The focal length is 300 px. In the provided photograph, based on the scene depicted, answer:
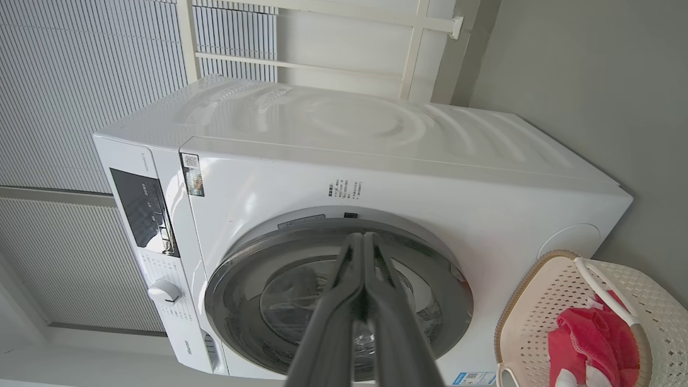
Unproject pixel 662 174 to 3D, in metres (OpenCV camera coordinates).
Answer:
(0.454, -0.027, 0.400)

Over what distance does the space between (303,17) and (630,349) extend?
1.164 metres

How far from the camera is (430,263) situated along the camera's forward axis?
0.422 metres

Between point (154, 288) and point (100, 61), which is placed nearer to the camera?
point (154, 288)

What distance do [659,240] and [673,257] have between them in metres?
0.029

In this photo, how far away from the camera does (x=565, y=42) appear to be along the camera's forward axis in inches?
24.16

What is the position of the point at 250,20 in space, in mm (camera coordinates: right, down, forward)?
(-319, -586, 1011)

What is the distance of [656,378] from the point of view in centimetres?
27.2

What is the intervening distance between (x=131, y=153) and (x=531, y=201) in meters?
0.556

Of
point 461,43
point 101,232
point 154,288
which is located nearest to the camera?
point 154,288

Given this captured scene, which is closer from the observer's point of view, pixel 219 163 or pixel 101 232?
pixel 219 163

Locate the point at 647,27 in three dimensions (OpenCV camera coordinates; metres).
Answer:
(0.471, -0.258, 0.428)

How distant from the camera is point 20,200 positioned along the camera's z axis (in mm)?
1337

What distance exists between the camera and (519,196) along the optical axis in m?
0.412

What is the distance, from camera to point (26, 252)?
4.962 ft

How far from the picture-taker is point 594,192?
0.406 metres

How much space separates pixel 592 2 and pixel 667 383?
0.633m

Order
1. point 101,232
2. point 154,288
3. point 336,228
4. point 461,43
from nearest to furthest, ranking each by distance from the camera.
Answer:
1. point 336,228
2. point 154,288
3. point 461,43
4. point 101,232

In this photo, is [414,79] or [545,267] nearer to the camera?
[545,267]

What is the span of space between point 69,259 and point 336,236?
183.4 cm

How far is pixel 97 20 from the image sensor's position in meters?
0.988

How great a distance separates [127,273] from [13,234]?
1.826 feet

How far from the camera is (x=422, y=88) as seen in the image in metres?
1.165
